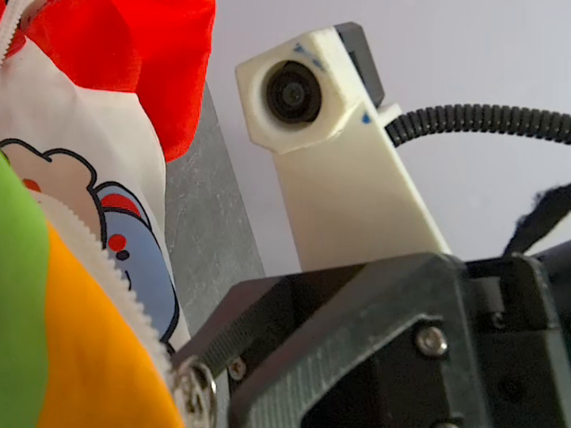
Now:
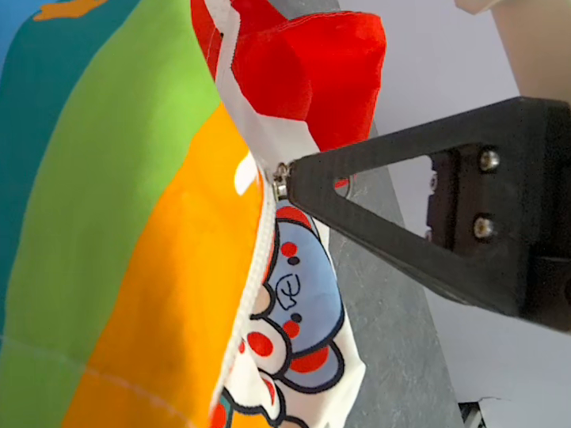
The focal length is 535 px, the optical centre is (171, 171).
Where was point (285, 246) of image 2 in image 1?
[114, 239]
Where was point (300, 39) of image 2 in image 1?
[127, 1]
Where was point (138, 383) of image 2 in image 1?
moved
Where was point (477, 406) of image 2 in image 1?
hidden
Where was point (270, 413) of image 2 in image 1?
out of view
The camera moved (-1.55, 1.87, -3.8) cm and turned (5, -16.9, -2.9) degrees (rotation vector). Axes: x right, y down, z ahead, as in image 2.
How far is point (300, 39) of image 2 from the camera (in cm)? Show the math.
In image 1: (127, 1)
Lens distortion: small, but non-square pixels can throw off triangulation
Depth ≈ 45.6 cm
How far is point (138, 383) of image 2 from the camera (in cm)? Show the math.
In image 1: it moved, so can't triangulate
Depth ≈ 7.8 cm
